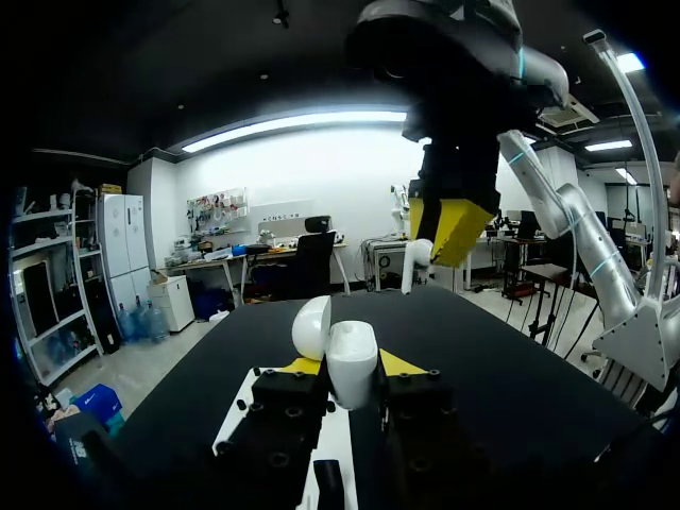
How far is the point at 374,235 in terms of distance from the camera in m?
3.112

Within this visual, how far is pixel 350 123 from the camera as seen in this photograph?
2.881 m

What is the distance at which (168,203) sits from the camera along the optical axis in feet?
8.577

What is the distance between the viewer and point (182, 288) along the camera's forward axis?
214.1cm

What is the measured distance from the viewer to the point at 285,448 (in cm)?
4.3

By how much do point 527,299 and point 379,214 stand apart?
234.0 cm

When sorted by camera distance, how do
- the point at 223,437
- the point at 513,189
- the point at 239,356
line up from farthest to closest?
1. the point at 513,189
2. the point at 239,356
3. the point at 223,437

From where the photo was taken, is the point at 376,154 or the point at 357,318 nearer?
the point at 357,318

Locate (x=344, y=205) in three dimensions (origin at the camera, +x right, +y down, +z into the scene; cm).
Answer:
(-15.2, -86.3, 303.9)

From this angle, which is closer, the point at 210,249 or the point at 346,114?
the point at 346,114

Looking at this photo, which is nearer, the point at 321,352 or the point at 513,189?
the point at 321,352

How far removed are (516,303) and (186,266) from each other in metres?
4.239

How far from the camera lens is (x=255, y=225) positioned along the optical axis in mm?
2961

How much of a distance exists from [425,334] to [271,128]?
310.8cm

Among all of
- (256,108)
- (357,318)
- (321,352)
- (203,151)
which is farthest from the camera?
(203,151)

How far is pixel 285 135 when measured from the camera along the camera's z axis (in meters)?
2.831

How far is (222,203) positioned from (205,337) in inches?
122.71

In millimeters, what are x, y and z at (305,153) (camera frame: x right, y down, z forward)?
(-728, -1655, 2899)

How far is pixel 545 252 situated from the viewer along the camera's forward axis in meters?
2.519

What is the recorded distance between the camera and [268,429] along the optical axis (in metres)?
0.050

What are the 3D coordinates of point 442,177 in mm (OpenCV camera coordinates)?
(46, -48, 107)

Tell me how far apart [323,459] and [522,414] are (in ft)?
0.769

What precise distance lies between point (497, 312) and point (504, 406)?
7.573ft
